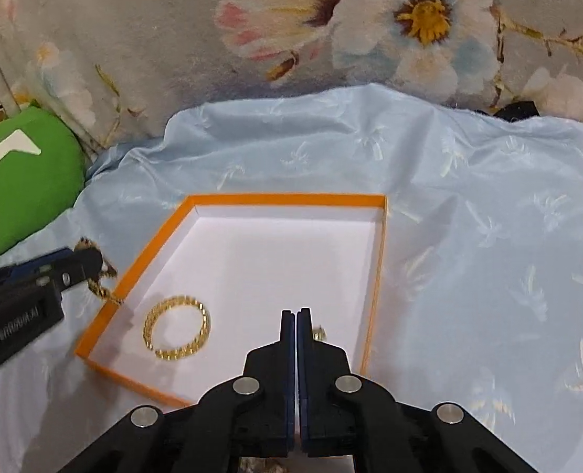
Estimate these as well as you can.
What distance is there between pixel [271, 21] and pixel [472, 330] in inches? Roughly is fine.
15 in.

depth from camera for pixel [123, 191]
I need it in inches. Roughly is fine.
17 in.

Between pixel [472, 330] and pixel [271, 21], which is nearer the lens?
Pixel [472, 330].

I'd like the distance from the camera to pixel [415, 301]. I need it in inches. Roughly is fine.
8 in.

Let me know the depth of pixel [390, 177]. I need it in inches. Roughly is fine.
12 in.

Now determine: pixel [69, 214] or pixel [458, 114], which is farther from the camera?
Pixel [69, 214].

